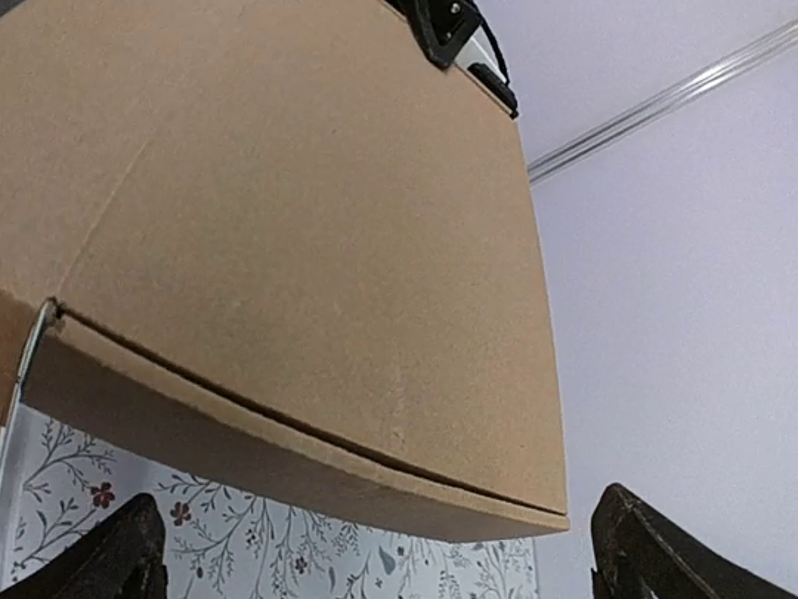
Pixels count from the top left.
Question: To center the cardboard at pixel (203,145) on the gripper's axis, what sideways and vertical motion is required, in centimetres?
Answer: It's 4.5 cm to the left and 6.3 cm up in the gripper's frame.

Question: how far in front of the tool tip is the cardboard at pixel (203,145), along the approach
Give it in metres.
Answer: The cardboard at pixel (203,145): 0.064 m.

